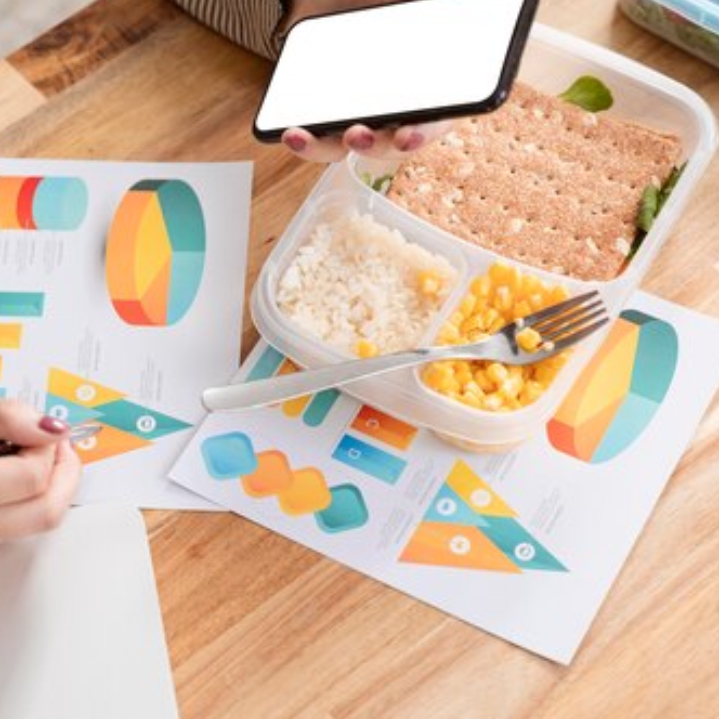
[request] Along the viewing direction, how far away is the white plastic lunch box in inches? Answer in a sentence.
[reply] As far as I can tell, the white plastic lunch box is 41.3 inches from the camera.
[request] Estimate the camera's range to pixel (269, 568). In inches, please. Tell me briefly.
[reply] The distance between the lens and pixel (269, 568) is 39.4 inches.
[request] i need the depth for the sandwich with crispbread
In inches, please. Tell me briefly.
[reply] The depth of the sandwich with crispbread is 42.3 inches.
